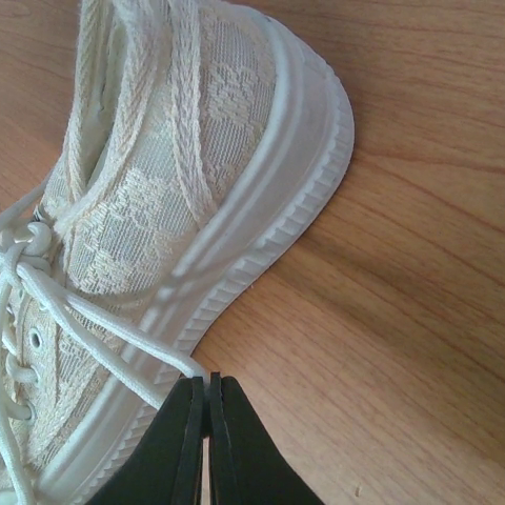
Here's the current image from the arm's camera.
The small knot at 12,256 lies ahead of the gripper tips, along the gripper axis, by 48 millimeters.
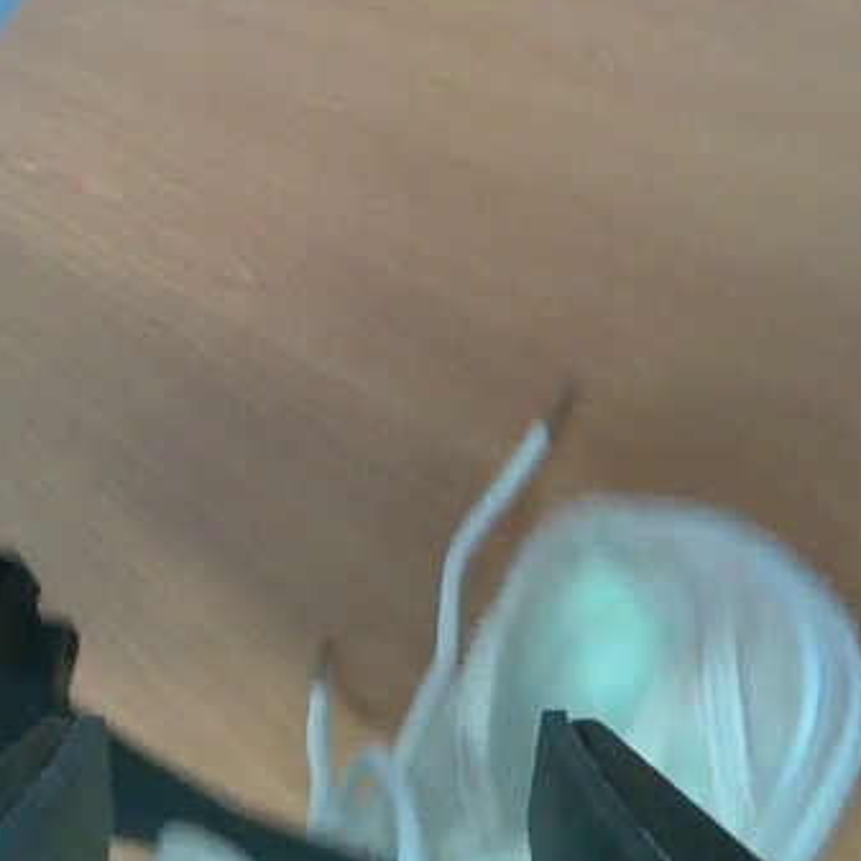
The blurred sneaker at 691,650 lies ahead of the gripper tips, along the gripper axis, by 82 millimeters.
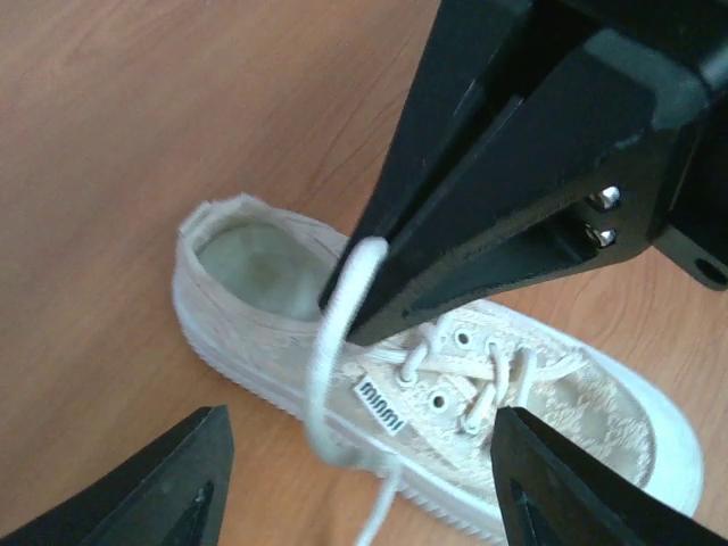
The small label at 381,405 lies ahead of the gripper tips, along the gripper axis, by 64 millimeters.
